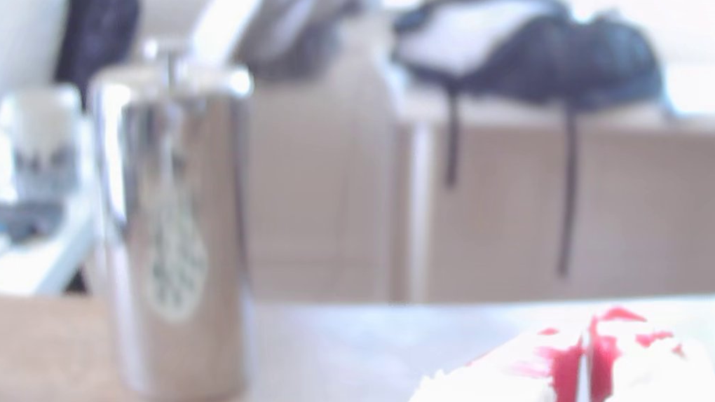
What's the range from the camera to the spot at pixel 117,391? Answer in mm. 478 millimetres
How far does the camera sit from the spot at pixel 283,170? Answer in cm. 186.3 centimetres
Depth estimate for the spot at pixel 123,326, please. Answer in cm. 45.4 centimetres
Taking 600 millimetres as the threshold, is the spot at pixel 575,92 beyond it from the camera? yes
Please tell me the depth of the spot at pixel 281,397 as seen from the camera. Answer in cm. 48.2 centimetres
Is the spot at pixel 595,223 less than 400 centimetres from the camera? yes
